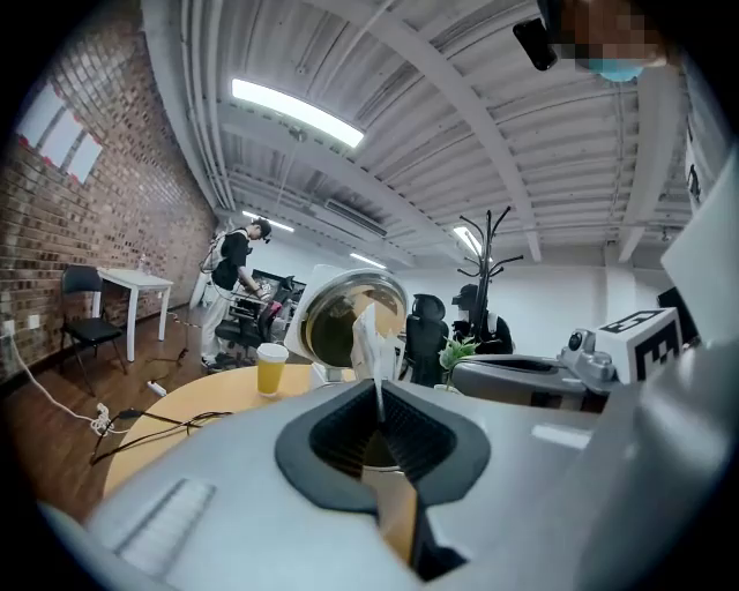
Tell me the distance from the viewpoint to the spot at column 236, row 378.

roughly 0.44m

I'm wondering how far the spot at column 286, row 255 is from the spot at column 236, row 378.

roughly 4.42m

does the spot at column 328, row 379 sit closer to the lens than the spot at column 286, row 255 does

yep

